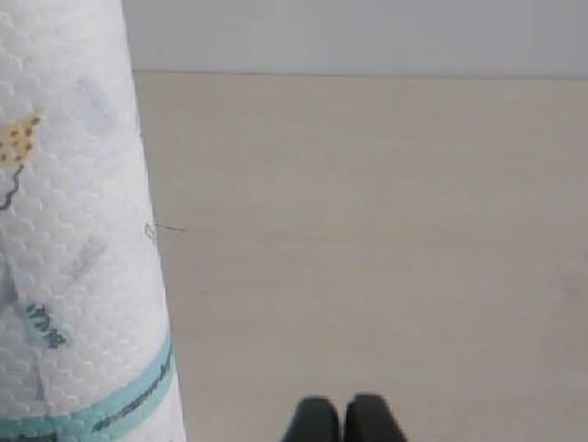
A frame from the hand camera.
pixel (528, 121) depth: 59.8 centimeters.
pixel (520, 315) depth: 40.6 centimeters.
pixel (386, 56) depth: 66.2 centimeters.
